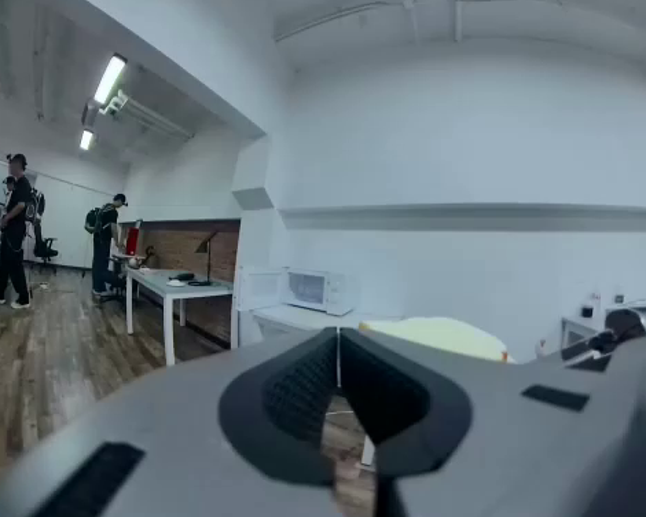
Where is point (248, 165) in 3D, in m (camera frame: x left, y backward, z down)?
(0.681, -1.683, -0.806)

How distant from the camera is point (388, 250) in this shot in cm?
145.8

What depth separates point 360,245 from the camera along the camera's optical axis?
155.4 cm

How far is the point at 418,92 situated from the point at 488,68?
2.193 feet

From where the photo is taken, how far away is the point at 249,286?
1.170 m

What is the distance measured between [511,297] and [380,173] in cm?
125.3

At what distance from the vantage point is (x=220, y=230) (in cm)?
229.6

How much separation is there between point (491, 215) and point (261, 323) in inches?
65.07

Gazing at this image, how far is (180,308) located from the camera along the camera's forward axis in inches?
100.29

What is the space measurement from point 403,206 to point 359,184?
35.4 cm

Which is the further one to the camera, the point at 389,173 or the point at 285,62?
the point at 285,62

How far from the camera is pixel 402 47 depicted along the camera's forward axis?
4.062ft

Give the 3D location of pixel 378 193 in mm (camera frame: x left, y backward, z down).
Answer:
(-383, -1344, -448)

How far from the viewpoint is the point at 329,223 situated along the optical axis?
1.684m

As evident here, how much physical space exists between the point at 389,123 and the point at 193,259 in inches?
107.36

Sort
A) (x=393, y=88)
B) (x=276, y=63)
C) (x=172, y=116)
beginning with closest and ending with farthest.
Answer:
1. (x=393, y=88)
2. (x=276, y=63)
3. (x=172, y=116)

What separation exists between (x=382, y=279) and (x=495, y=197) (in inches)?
37.09

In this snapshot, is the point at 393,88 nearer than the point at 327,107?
Yes

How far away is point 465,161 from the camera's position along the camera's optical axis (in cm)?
107.6

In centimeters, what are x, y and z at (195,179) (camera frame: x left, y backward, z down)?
(170.9, -241.7, -99.4)

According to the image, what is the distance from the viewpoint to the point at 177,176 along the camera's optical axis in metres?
2.679

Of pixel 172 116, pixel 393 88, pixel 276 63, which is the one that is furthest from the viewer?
pixel 172 116

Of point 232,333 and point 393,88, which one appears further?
point 232,333
